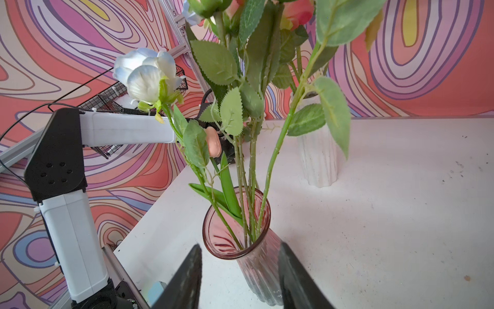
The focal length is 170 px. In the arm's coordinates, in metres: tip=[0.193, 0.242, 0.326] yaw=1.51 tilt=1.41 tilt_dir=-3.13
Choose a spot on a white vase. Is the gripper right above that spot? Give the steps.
White vase: at (318, 147)
Going straight down, the gripper lands: below the image
Gap right in the image ≈ 0.121 m
Gap up in the image ≈ 0.258 m
Image right, in the arm's axes = (cos(yaw), sin(yaw)) = (cos(1.51), sin(1.51)) = (0.061, 0.998)
Image up, in the arm's axes = (-sin(yaw), cos(yaw)) = (-0.998, 0.061)
Move = gap right × image right + gap up × image up = 0.121 × (0.061, 0.998) + 0.258 × (-0.998, 0.061) = (-0.250, 0.136) m
New position = tip + move = (0.193, 0.242) + (-0.250, 0.136) = (-0.057, 0.378) m
Distance to move = √((-0.250)² + 0.136²) = 0.285 m
Lined up (within 0.02 m)? 0.285 ≥ 0.02, so no
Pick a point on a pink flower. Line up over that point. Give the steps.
Pink flower: at (299, 16)
Going straight down, the gripper lands: below the image
Gap right in the image ≈ 0.111 m
Gap up in the image ≈ 0.220 m
Image right, in the arm's axes = (cos(yaw), sin(yaw)) = (cos(1.51), sin(1.51)) = (0.061, 0.998)
Image up, in the arm's axes = (-sin(yaw), cos(yaw)) = (-0.998, 0.061)
Move = gap right × image right + gap up × image up = 0.111 × (0.061, 0.998) + 0.220 × (-0.998, 0.061) = (-0.213, 0.124) m
New position = tip + move = (0.193, 0.242) + (-0.213, 0.124) = (-0.020, 0.366) m
Distance to move = √((-0.213)² + 0.124²) = 0.246 m
Lined up before moving (within 0.02 m)? 0.246 ≥ 0.02, so no
